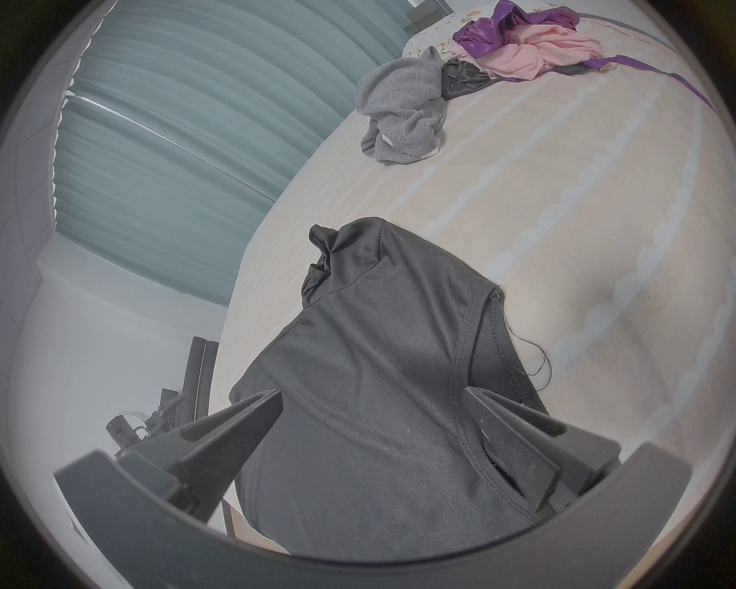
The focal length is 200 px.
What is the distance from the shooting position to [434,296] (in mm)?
152

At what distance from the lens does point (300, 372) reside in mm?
252

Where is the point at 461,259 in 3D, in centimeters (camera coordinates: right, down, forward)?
(7.9, -3.0, 15.6)

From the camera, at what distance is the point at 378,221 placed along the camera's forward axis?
0.691 ft

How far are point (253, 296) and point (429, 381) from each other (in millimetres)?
610

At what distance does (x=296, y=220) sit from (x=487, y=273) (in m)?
0.539

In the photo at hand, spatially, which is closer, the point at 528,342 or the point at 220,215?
the point at 528,342

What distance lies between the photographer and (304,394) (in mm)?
231

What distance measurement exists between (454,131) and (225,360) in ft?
2.983

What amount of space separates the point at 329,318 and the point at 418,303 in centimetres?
12.1

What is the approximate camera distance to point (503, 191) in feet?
0.475

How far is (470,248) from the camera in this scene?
0.504 ft

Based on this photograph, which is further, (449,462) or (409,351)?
(409,351)

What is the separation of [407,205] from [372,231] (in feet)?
0.181

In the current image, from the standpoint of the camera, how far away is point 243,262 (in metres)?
1.098

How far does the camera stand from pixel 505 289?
0.124 m

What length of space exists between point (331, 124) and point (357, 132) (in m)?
0.846

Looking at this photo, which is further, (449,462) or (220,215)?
(220,215)

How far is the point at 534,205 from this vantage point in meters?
0.122

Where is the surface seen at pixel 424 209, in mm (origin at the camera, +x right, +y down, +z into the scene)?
(63, -95, 205)

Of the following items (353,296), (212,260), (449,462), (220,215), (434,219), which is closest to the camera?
(449,462)

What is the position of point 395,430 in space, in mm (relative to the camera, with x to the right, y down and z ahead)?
(22, 107, 139)

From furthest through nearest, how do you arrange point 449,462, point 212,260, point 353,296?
point 212,260 > point 353,296 > point 449,462
